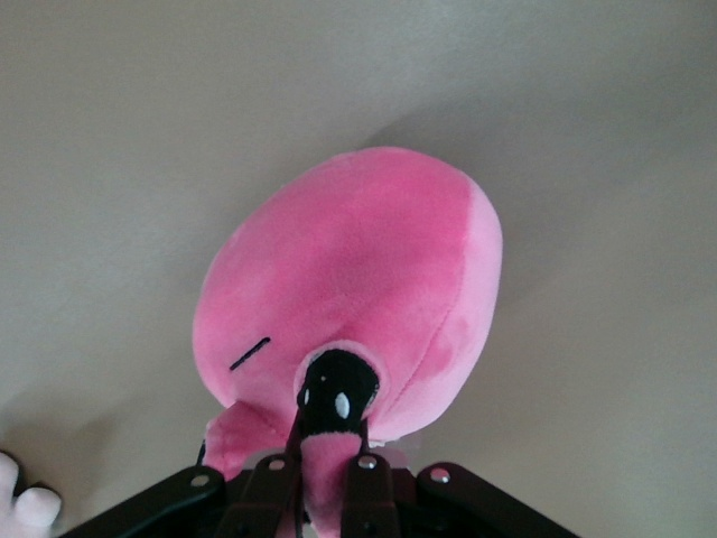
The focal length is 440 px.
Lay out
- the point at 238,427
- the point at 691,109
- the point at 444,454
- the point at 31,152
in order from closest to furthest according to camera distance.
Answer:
the point at 238,427 → the point at 691,109 → the point at 31,152 → the point at 444,454

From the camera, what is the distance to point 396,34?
264 millimetres

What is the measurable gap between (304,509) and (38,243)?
1.088 feet

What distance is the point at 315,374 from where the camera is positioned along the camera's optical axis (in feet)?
0.45

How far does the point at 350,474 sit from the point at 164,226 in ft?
0.89

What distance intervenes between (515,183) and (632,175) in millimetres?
75

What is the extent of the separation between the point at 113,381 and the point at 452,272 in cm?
34.3

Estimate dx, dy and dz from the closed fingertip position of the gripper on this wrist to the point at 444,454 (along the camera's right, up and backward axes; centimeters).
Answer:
(8.4, -10.2, -21.7)

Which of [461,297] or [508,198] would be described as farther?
[508,198]

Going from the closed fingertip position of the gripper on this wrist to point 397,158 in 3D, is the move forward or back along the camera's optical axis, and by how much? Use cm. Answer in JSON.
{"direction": "forward", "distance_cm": 4.3}

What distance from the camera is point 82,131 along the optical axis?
0.992ft

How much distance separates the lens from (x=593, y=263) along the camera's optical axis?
0.31 meters

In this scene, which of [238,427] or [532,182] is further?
[532,182]

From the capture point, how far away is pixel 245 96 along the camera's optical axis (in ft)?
0.94

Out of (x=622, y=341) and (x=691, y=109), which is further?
(x=622, y=341)

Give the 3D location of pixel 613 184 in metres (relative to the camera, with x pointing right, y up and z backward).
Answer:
(0.168, 0.057, -0.286)

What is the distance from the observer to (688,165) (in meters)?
0.28

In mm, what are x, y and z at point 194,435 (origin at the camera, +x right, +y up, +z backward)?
(-154, -152, -397)

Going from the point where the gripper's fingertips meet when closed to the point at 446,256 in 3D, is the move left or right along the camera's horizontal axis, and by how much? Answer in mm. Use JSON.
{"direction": "right", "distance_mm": 46}

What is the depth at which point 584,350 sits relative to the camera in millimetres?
333

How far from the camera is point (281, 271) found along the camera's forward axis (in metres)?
0.18

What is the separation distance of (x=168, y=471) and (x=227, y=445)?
0.33 metres

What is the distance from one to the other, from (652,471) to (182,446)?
1.377 feet

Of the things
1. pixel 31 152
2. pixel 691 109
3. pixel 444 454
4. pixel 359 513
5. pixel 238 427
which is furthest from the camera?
pixel 444 454

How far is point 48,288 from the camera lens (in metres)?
0.35

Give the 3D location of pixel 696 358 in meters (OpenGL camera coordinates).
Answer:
(0.255, -0.067, -0.327)

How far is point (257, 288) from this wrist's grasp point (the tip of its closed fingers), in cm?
6.4
